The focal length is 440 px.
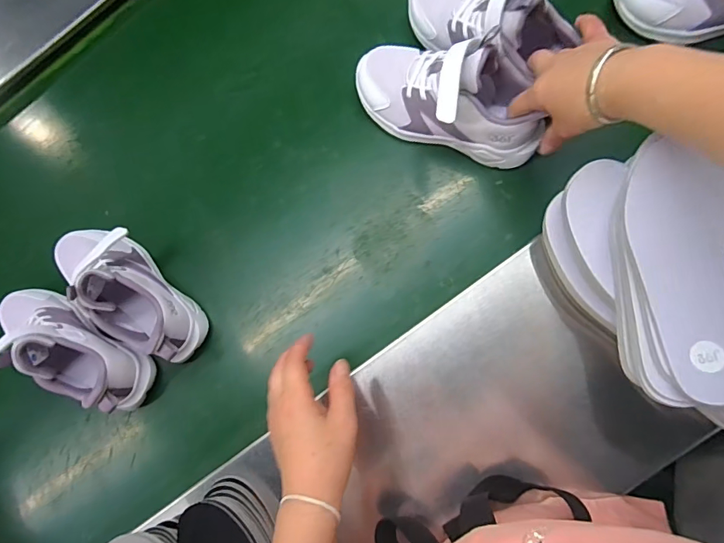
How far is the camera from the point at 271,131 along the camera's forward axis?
528 mm

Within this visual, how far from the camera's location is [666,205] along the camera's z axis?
36.0 cm

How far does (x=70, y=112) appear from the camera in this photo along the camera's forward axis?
0.543 metres

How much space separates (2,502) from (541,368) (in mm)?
659

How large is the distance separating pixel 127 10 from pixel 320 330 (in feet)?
1.641

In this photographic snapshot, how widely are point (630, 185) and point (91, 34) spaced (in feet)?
2.169

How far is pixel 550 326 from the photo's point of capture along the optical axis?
0.480 m

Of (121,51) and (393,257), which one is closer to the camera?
(393,257)

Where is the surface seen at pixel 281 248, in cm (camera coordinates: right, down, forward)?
(-9.6, -2.5, 51.1)

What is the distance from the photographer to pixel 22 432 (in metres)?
0.488

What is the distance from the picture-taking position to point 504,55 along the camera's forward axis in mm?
449

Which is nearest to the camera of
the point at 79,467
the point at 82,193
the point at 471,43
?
the point at 471,43

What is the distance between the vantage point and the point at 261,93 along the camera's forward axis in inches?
21.10

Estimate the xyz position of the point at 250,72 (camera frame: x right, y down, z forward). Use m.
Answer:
(-0.140, -0.243, 0.542)

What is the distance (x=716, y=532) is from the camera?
1018 mm

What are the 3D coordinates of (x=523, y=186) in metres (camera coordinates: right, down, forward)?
(0.175, -0.092, 0.517)

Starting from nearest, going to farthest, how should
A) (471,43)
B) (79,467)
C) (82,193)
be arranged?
1. (471,43)
2. (79,467)
3. (82,193)

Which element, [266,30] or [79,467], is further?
[266,30]

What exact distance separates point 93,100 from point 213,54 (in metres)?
0.168

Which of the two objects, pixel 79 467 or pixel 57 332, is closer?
pixel 57 332

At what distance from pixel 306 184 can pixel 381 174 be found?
0.286ft

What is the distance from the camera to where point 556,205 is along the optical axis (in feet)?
1.429

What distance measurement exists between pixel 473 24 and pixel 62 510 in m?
0.705
